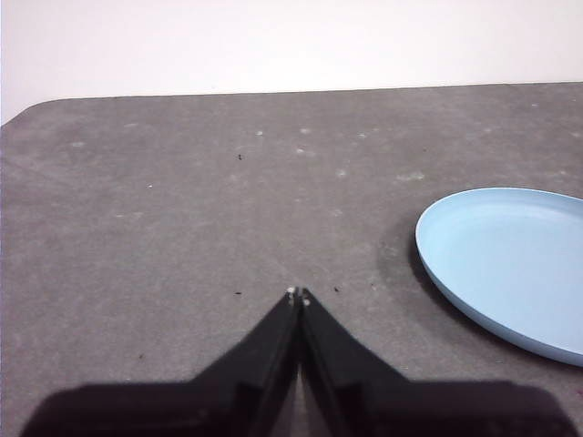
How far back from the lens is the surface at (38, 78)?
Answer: Approximately 69.6 centimetres
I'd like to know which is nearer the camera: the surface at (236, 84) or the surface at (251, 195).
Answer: The surface at (251, 195)
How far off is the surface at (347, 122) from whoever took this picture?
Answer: Approximately 62.3 centimetres
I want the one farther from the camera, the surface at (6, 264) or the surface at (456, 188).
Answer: The surface at (456, 188)
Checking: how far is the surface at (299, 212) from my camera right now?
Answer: Approximately 40.5 centimetres
